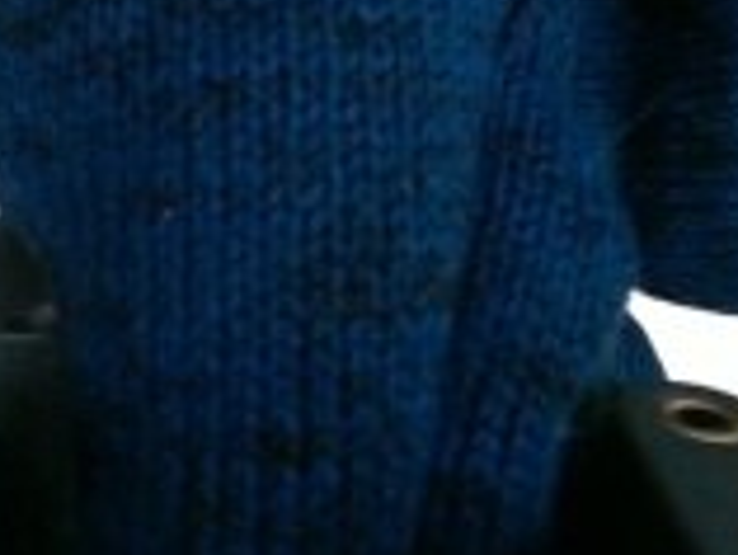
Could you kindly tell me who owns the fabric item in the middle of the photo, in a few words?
Can't tell from the photo
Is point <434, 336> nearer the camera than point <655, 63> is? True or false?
True.
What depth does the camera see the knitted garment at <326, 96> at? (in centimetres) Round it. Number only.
7
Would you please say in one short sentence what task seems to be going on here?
A blue knitted garment seems to be being handled, perhaps to move or fold it.
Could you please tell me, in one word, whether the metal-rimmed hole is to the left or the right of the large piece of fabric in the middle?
Right
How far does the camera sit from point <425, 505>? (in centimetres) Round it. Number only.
8
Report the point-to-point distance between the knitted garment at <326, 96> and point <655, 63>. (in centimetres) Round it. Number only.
4
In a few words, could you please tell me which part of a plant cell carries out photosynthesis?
The chloroplast
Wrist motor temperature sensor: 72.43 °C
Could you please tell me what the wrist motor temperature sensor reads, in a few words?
72.43 °C
